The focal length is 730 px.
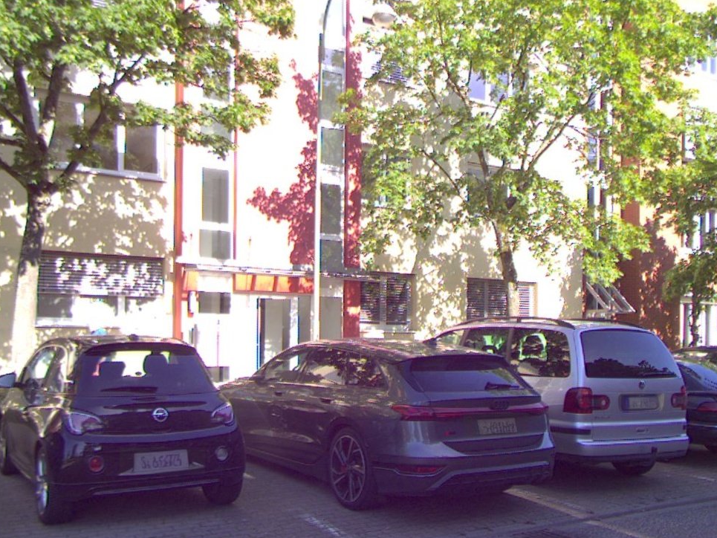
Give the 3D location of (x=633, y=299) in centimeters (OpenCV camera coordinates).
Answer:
(984, 107, 2657)

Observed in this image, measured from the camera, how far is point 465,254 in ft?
73.2

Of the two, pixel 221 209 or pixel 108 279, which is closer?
pixel 108 279

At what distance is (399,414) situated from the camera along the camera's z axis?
5.97 meters

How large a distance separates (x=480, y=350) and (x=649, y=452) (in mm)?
2211

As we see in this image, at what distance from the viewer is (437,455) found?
5933mm

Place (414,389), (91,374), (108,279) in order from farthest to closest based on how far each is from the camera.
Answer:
(108,279) > (414,389) > (91,374)

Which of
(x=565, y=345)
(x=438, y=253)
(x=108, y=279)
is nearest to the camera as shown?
(x=565, y=345)

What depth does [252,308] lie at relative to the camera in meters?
18.1

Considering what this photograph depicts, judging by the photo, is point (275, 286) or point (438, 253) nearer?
point (275, 286)

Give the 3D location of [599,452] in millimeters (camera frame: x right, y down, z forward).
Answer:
(2428, 1788, 7345)

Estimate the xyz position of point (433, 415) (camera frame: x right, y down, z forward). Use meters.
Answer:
(0.62, 1.17, 6.02)

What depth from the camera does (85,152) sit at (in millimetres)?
12120

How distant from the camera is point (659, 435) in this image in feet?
25.1

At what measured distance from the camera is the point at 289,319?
18606 mm

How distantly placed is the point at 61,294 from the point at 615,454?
42.1 ft

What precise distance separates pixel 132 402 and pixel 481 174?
13362 mm

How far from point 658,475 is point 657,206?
1579 cm

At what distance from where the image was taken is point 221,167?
17896mm

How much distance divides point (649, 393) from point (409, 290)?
13752 mm

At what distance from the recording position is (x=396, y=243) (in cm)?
2096

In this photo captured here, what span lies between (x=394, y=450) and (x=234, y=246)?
12.5 metres

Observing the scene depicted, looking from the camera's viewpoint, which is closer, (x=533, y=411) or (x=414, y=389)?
(x=414, y=389)
